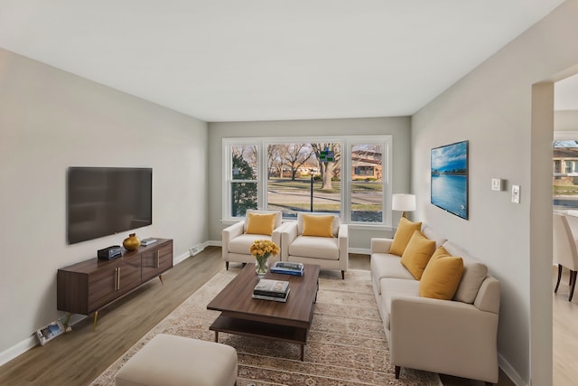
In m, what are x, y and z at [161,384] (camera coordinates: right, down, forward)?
(-0.72, 1.09, 1.50)

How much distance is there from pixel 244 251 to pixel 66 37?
123 inches

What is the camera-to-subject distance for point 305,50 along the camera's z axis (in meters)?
2.23

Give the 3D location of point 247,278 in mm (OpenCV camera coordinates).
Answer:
(-454, 927, 2865)

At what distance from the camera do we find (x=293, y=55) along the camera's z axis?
7.65 feet

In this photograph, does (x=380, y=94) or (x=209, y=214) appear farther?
(x=209, y=214)

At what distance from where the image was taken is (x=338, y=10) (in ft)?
5.50

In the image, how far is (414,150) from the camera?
15.3 ft

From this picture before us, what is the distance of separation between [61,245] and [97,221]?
1.38 ft

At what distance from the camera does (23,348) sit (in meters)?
2.31

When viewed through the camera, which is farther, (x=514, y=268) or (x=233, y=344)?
(x=233, y=344)

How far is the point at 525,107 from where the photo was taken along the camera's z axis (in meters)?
1.87

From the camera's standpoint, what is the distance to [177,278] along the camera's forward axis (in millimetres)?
3859

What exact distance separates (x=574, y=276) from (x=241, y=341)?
398 centimetres

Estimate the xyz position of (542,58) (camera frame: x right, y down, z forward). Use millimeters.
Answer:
(1645, -874, 1723)

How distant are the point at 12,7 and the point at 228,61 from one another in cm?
142

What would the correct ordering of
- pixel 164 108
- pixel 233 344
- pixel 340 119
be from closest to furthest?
pixel 233 344 → pixel 164 108 → pixel 340 119

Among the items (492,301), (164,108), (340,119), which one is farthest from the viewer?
(340,119)

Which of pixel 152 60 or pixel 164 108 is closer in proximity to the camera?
pixel 152 60

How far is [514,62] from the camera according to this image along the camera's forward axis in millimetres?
1998

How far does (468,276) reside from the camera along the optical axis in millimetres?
2020

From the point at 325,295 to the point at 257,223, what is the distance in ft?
5.80

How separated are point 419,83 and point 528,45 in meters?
1.27
